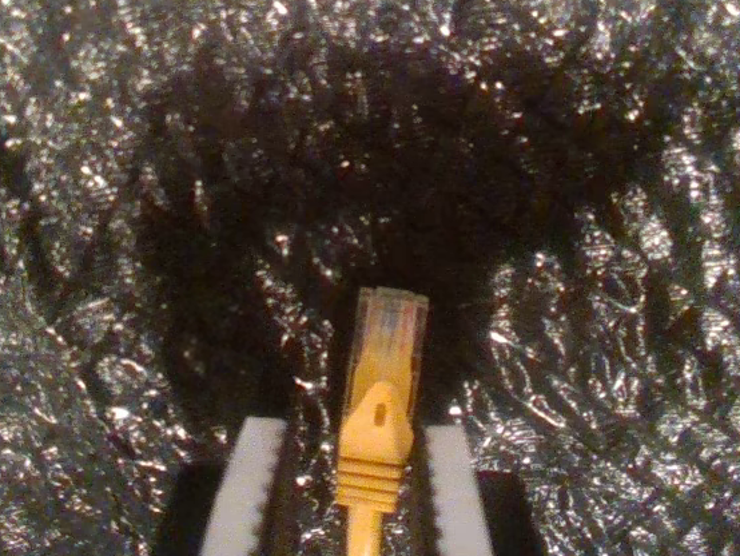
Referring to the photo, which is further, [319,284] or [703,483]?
[703,483]

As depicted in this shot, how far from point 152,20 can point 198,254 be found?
3.6 centimetres

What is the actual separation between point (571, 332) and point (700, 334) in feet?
0.074

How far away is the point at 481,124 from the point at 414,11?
19 mm

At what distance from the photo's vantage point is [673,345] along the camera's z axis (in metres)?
0.141

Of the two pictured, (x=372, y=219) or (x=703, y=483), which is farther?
(x=703, y=483)

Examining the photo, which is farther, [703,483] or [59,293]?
[703,483]

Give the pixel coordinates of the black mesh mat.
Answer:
[82,146]

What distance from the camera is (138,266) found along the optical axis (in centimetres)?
12.7

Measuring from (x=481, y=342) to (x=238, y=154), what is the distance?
5.2cm

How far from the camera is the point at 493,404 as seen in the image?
0.144 metres

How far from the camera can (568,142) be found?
0.406 ft

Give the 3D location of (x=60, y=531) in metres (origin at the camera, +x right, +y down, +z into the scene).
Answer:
(-0.056, 0.046, 0.149)

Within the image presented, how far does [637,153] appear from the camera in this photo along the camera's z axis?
0.411 feet

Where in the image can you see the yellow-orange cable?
(376, 443)

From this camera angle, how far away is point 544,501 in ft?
0.511

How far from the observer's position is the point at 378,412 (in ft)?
0.434

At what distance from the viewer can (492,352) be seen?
5.49 inches

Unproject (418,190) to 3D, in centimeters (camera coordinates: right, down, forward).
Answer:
(0.8, -1.4, 12.6)
